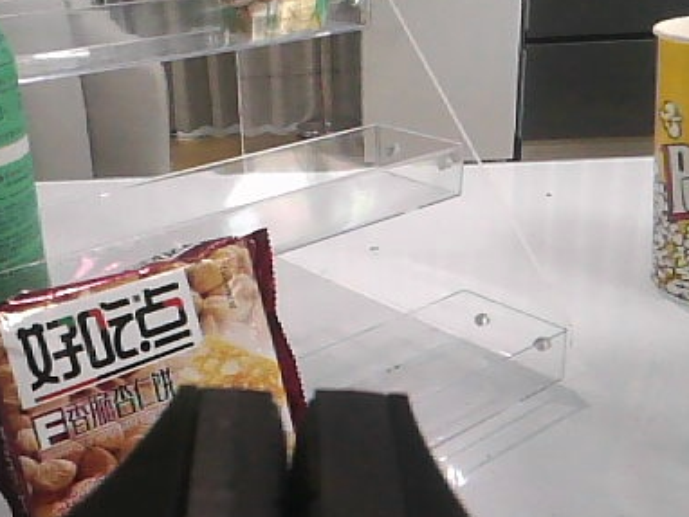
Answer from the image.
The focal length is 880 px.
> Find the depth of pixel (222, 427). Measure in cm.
10.1
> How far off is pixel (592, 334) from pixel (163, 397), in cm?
31.5
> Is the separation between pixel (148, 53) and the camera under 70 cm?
Yes
